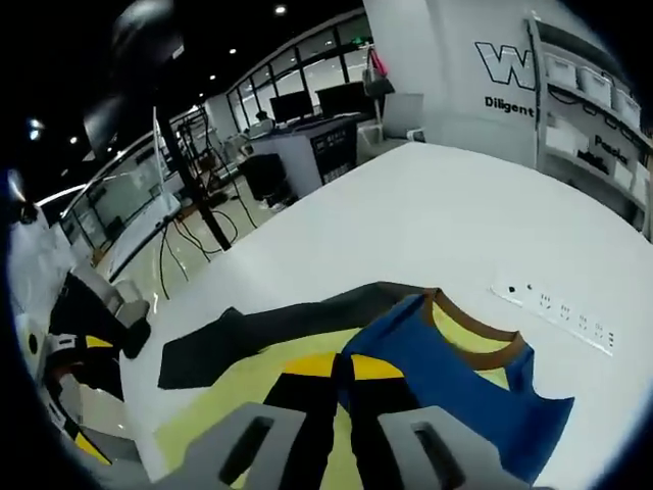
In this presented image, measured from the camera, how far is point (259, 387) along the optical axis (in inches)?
7.80

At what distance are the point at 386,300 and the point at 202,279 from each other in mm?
354

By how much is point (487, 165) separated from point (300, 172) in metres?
1.845

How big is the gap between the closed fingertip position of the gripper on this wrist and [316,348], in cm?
11.1

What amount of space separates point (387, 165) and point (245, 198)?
9.395 feet

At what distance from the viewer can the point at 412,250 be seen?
31.7 cm

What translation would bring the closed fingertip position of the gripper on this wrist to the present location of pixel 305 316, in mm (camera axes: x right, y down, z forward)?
(-49, 14, 110)

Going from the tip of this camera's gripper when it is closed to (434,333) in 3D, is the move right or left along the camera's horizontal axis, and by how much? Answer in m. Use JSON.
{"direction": "right", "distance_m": 0.091}

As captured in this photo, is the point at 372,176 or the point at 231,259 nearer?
the point at 231,259

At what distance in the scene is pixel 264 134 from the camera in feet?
7.113

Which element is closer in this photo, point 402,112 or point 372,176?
point 372,176

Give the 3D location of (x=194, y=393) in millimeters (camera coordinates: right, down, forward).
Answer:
(-193, 184, 196)

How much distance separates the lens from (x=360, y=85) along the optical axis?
7.456ft

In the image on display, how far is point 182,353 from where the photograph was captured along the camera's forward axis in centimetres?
24.6

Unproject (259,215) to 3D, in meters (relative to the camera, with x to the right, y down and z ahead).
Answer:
(-0.909, -0.465, 2.343)

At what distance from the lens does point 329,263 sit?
1.090 feet

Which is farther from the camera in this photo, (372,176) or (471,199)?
(372,176)

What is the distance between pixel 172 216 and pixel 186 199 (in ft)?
0.317

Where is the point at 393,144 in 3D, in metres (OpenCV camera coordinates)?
(0.522, -1.062, 1.807)

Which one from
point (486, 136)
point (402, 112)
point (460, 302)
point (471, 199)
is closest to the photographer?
point (460, 302)

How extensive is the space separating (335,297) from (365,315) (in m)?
0.045

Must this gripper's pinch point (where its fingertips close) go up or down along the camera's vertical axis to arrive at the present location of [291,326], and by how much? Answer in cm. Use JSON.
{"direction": "down", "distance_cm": 2.4}

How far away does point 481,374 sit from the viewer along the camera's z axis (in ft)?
0.518

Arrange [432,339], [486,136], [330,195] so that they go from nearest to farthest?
[432,339] → [330,195] → [486,136]

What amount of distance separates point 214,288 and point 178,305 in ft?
0.322

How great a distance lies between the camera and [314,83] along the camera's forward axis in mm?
2972

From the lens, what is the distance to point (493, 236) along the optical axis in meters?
0.299
